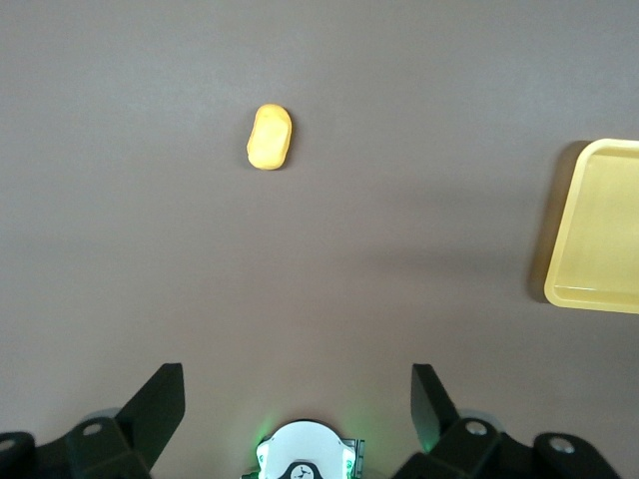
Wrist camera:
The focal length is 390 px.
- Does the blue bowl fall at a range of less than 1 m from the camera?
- I don't see a blue bowl.
- Do you have the potato in sight?
- yes
